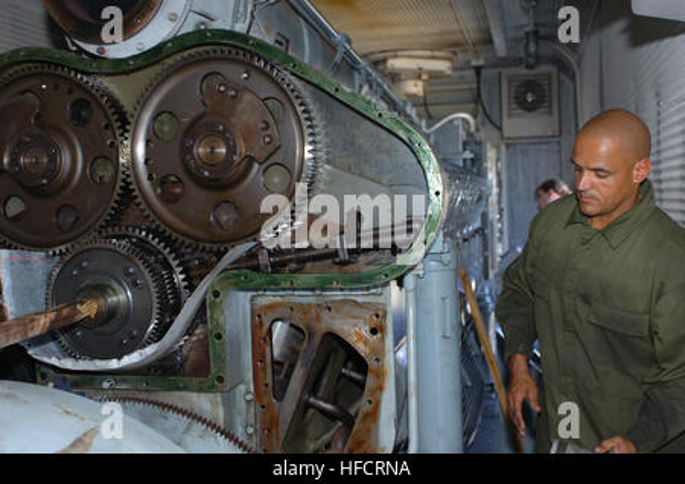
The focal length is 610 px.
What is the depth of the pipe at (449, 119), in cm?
431.6
